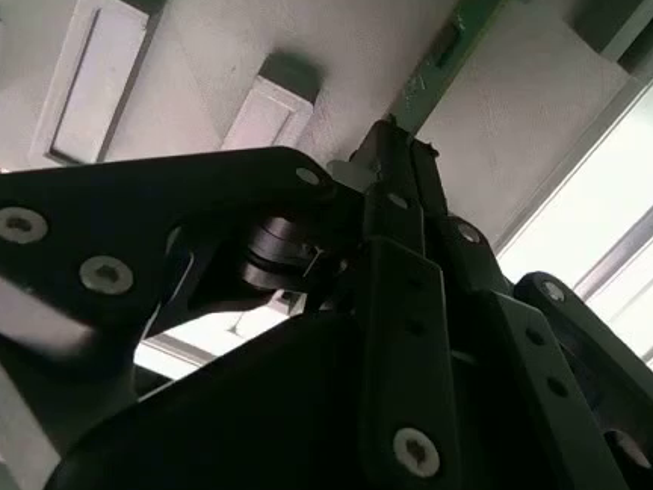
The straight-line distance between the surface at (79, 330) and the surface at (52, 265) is nine millimetres.
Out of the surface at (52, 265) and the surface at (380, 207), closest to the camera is the surface at (52, 265).
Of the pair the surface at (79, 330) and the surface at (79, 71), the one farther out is the surface at (79, 71).
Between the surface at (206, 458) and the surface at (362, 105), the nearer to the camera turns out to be the surface at (206, 458).
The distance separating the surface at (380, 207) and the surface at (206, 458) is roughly sixty-five millimetres.
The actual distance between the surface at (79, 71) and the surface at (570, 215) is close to one hundred fifty-four millimetres.
